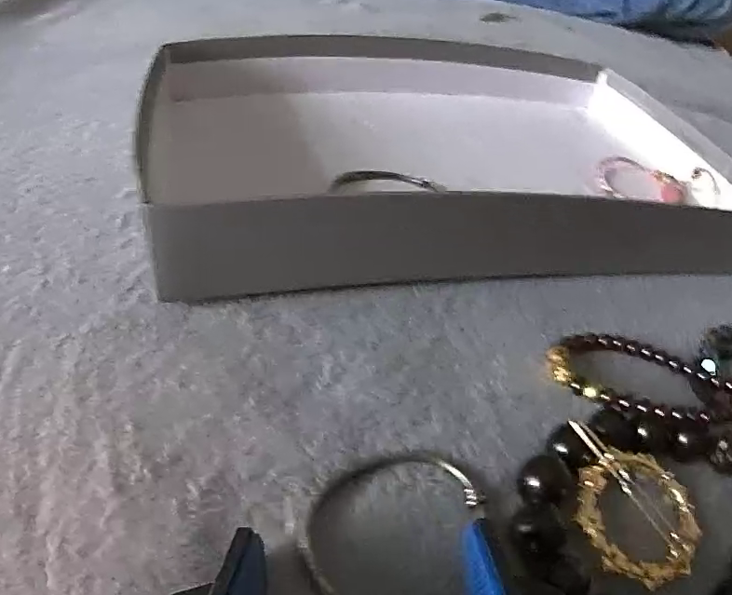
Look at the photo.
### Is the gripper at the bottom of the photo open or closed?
The gripper is open, with its two fingers apart.

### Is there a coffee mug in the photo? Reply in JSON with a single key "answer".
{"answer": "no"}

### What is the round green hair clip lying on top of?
It's gold, on black beads

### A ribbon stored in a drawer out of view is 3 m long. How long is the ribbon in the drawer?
The ribbon in the drawer is 3 m long.

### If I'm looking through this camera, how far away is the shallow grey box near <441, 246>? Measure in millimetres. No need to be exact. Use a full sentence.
In camera coordinates, the shallow grey box near <441, 246> has a depth of 183 mm.

